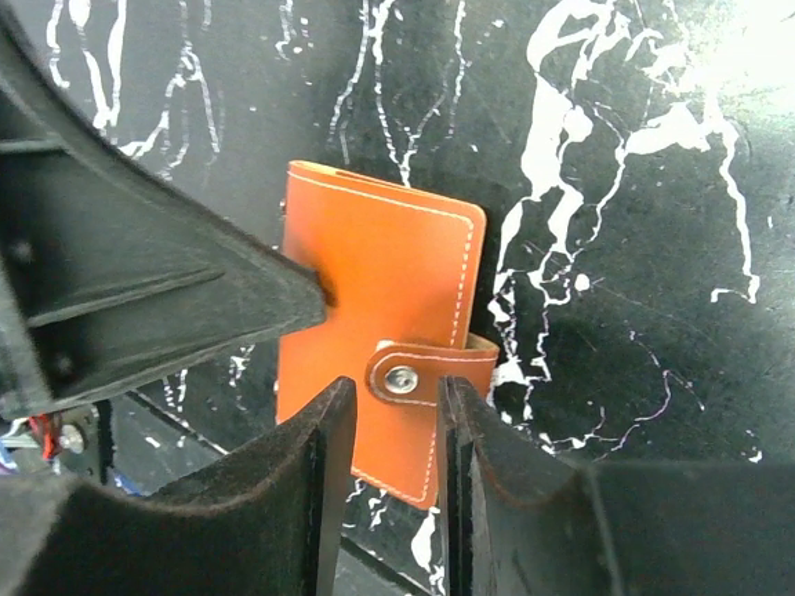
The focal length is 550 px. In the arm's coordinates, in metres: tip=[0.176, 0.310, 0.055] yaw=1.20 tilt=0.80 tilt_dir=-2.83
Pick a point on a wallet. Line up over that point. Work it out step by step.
Wallet: at (394, 251)
Where the gripper would land: (428, 366)
Gap right in the image ~ -0.015 m
Gap up in the image ~ 0.033 m
Image right, in the arm's axes = (cos(yaw), sin(yaw)) = (cos(1.20), sin(1.20)) = (0.362, 0.932)
Image up, in the arm's axes = (-sin(yaw), cos(yaw)) = (-0.932, 0.362)
Move = gap right * image right + gap up * image up = -0.015 * (0.362, 0.932) + 0.033 * (-0.932, 0.362) = (-0.036, -0.002) m
New position = tip + move = (0.176, 0.310) + (-0.036, -0.002) = (0.140, 0.308) m
Distance to move = sqrt((-0.036)**2 + (-0.002)**2) = 0.036 m
Lined up before moving (within 0.02 m)? 0.036 >= 0.02, so no
